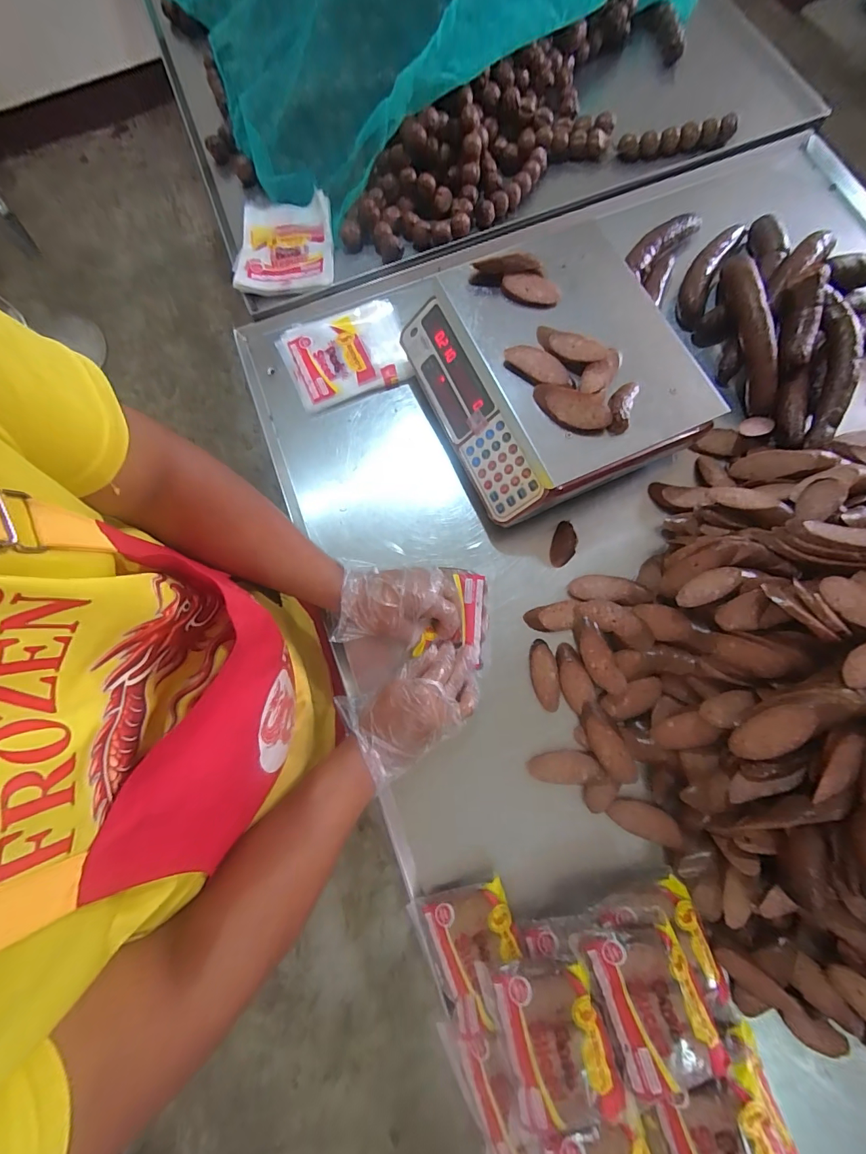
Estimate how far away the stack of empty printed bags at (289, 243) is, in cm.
73.1
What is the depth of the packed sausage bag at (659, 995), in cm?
42.3
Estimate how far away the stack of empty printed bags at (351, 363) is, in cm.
68.8
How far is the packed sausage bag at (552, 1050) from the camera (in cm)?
41.9
